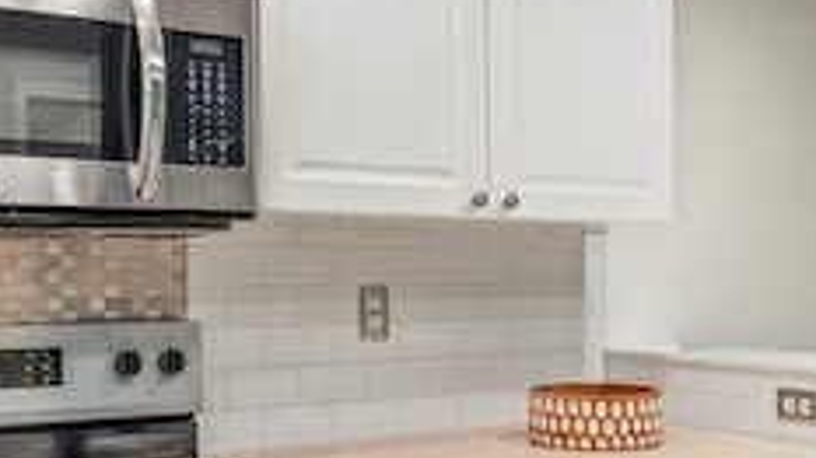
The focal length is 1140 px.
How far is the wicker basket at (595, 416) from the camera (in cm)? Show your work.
Opposite edges: (527, 416), (664, 416)
Real size ≈ 26.3 cm
Size in pixels = 664 - 527 = 137 px
Depth = focal length · real size / size in pixels = 1140 · 26.3 / 137 = 218.8 cm
